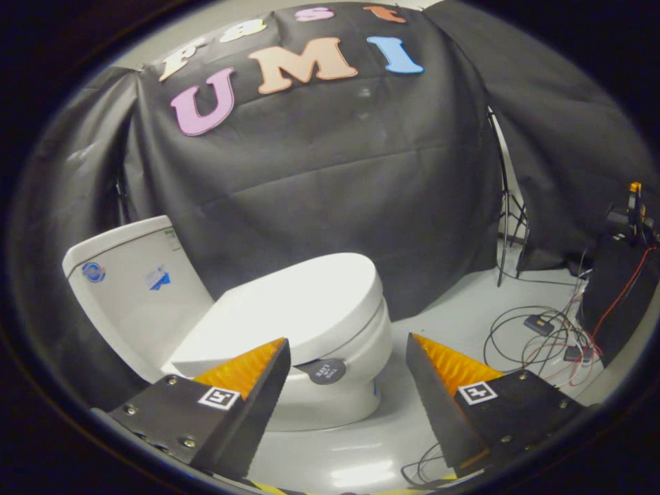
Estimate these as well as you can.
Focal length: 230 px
The spot at (218, 388) or the spot at (468, 243): which one is farther away from the camera? Answer: The spot at (468, 243).
Now determine: the spot at (423, 288) or the spot at (174, 249), which is farther from the camera? Answer: The spot at (423, 288).
How much distance separates the camera from the spot at (267, 220)? Answer: 0.785 metres.
What depth would a depth sensor at the camera report for the spot at (501, 286)? Answer: 0.897 metres.
I want to know how far the spot at (271, 245) is from the camera. Answer: 0.822 metres.
